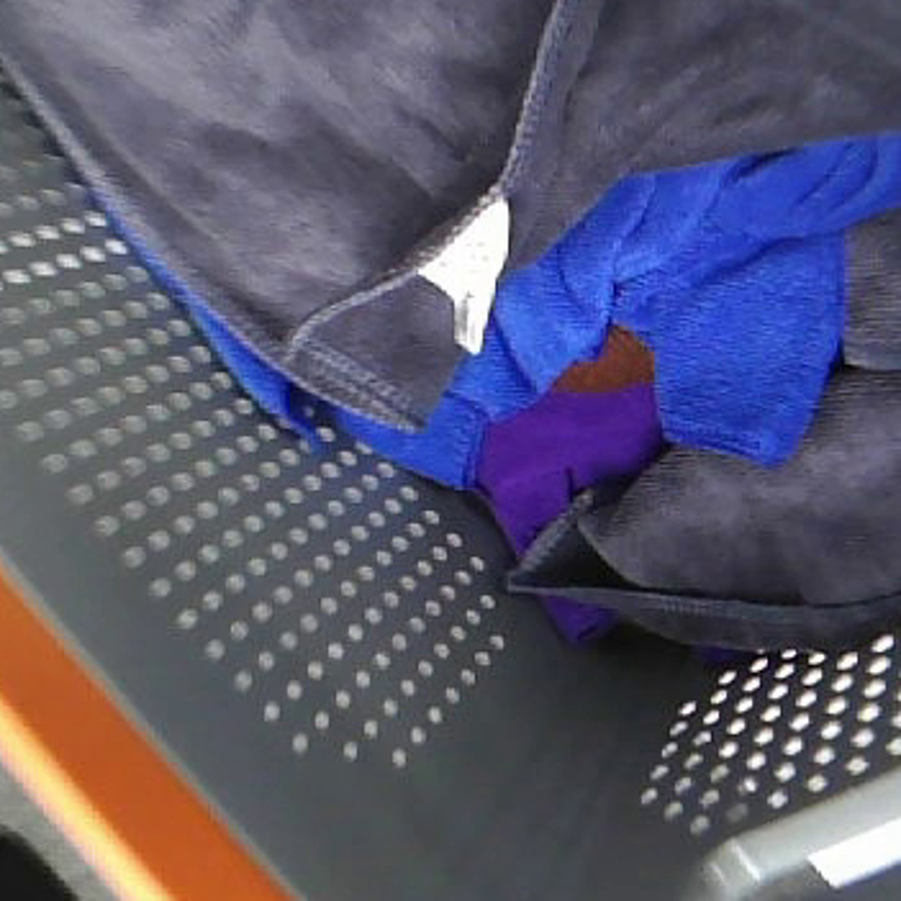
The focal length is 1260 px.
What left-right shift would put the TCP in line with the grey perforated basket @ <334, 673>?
Left by 2.2 cm
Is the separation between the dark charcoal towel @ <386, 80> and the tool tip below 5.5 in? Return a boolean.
False
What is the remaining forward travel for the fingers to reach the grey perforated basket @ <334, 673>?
19.1 cm
